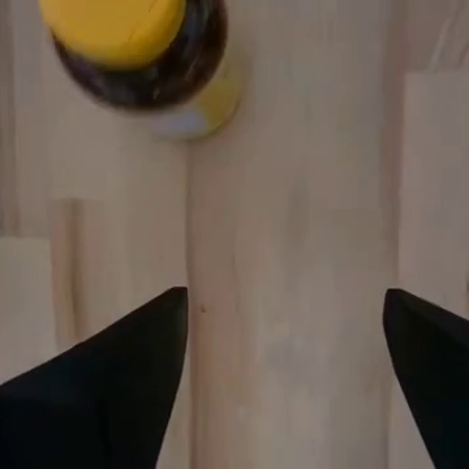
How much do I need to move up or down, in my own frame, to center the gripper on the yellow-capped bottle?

up by 3 inches

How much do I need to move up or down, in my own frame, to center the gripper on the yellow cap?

up by 3 inches

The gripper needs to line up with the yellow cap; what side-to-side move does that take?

left by 2 inches

